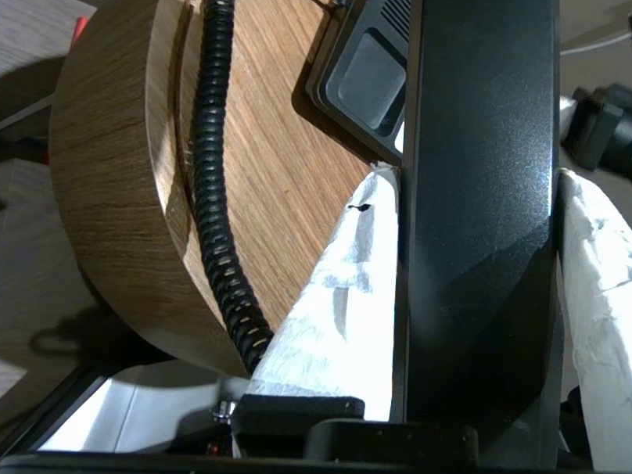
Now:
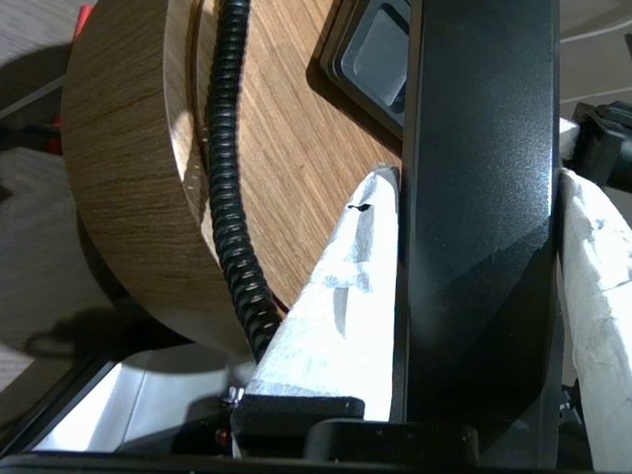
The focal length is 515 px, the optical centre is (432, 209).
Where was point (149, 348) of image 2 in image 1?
[140, 363]
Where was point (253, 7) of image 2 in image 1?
[238, 33]
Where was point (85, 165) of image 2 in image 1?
[71, 188]
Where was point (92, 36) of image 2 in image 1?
[80, 60]
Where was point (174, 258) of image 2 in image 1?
[157, 283]
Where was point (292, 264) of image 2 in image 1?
[275, 289]
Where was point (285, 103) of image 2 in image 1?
[270, 128]
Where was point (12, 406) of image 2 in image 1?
[3, 418]
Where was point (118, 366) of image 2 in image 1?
[108, 381]
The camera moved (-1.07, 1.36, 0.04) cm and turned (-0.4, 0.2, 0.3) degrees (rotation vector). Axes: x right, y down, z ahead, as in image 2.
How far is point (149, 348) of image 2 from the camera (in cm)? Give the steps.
In image 1: (140, 363)
Lens distortion: small
Corrected for the turn = (140, 363) rotated by (0.4, -0.2, -0.3) degrees = (139, 361)
Shift in y = 361 - 348 = 13 px
Pixels from centre = 361 - 209 = 152 px
Depth = (focal length * move down - pixels from centre * move ahead) / shift = (515 * 1.36 - 152 * 0.04) / 13 = (700.4 - 6.08) / 13 = 694.32 / 13 = 53.4 cm
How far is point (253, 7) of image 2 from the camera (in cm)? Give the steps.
In image 1: (238, 33)
Lens distortion: small
Corrected for the turn = (238, 33) rotated by (0.4, -0.2, -0.3) degrees = (235, 30)
Shift in y = 30 - 7 = 23 px
Pixels from centre = 30 - 209 = -179 px
Depth = (focal length * move down - pixels from centre * move ahead) / shift = (515 * 1.36 - (-179) * 0.04) / 23 = (700.4 - (-7.16)) / 23 = 707.56 / 23 = 30.8 cm
